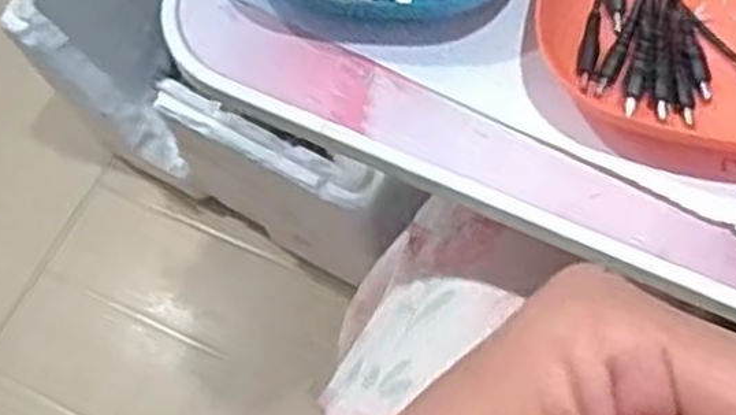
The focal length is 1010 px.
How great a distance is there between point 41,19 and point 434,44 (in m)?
0.505

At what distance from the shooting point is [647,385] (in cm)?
18.3

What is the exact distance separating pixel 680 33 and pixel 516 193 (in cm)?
9.8

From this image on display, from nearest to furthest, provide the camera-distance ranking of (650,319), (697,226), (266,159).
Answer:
(650,319)
(697,226)
(266,159)

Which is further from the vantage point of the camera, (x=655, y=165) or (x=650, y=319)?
(x=655, y=165)

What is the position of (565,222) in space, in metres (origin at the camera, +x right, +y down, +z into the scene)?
(0.078, 0.006, 0.392)

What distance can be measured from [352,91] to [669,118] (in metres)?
0.131

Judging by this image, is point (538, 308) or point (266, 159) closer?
point (538, 308)

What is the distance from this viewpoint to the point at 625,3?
0.415 metres

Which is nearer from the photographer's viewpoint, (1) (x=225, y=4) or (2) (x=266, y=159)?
(1) (x=225, y=4)

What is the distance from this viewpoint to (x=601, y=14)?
0.417m

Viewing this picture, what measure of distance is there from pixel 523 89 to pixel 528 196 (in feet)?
0.162

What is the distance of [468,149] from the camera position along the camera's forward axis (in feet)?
1.343

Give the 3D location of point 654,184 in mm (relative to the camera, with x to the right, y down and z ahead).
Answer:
(113, -9, 390)

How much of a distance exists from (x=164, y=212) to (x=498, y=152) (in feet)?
2.071

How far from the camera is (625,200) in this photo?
0.390m

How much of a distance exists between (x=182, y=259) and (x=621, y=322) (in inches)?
32.77

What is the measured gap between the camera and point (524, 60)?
16.46 inches

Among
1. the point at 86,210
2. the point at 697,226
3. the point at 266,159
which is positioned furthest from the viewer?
the point at 86,210

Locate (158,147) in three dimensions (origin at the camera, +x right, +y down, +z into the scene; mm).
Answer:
(-192, -57, 952)

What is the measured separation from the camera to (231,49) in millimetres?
437

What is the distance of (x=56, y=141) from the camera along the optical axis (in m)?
1.073

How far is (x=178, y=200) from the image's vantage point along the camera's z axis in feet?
3.259
